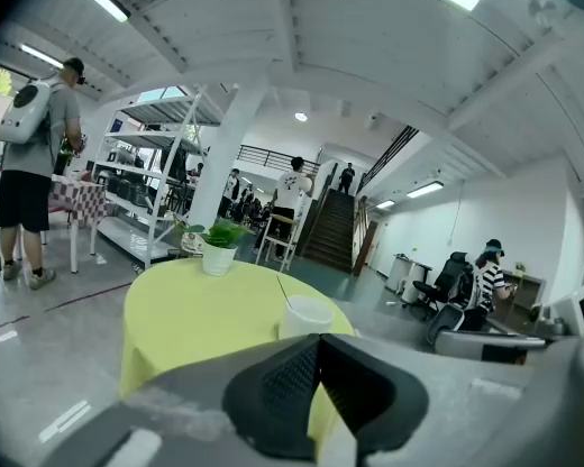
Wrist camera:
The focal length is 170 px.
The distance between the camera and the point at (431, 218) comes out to 2.80 metres.
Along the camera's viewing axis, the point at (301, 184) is 2.47 metres out.
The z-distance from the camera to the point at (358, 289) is 2.44 metres.
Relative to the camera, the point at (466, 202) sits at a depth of 1.93 metres.
